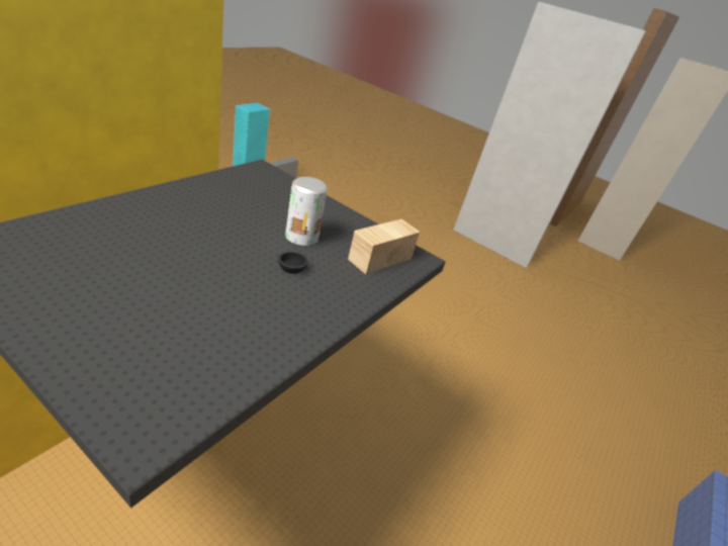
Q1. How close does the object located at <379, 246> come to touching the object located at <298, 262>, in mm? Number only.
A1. 93

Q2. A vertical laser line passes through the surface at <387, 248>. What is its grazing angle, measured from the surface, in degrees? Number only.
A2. 0

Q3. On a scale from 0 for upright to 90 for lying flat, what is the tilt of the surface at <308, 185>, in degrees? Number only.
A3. 89

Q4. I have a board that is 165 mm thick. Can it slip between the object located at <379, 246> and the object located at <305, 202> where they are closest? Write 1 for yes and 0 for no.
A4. 0

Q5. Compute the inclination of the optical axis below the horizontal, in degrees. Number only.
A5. 34

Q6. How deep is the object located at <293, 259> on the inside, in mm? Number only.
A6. 14

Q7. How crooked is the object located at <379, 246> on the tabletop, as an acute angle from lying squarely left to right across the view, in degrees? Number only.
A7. 41

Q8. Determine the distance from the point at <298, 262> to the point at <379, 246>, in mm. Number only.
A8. 154

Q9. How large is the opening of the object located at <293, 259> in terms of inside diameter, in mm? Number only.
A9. 45

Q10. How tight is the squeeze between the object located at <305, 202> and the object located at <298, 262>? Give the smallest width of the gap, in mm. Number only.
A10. 48

